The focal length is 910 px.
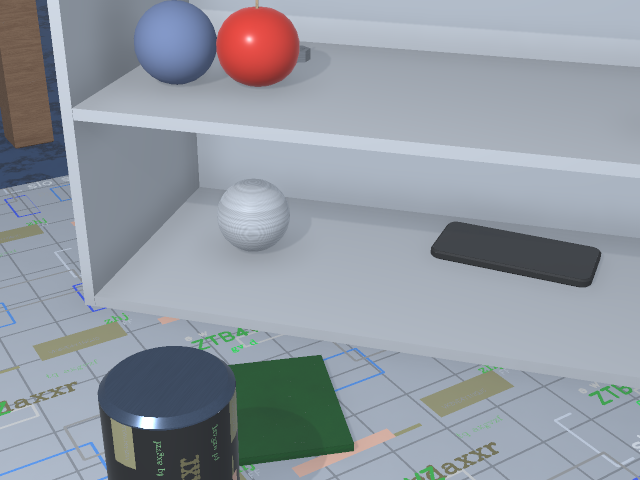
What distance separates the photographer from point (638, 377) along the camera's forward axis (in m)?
0.67

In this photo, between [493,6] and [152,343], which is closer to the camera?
[152,343]

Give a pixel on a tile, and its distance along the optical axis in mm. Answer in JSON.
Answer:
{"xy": [288, 411], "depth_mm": 638}

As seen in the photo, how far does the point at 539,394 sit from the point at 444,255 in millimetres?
195

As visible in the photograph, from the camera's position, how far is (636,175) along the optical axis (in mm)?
607

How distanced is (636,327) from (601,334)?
1.29 inches

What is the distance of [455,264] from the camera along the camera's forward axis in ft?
2.71

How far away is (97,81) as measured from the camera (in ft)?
2.39

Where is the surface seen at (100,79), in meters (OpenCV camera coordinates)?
(-0.176, -0.129, 0.734)

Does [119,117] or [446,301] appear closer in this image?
[119,117]

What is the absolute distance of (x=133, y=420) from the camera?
0.47m

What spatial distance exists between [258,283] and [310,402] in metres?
0.17

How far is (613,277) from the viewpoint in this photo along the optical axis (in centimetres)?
80.7

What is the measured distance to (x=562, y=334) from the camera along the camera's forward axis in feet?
2.37

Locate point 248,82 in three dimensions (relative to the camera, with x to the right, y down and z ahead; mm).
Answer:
(-57, -126, 731)

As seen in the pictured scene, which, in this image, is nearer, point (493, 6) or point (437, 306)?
point (437, 306)

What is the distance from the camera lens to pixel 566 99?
725 millimetres

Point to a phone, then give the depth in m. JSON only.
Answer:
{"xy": [518, 254], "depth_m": 0.827}

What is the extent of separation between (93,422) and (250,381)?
0.11 meters
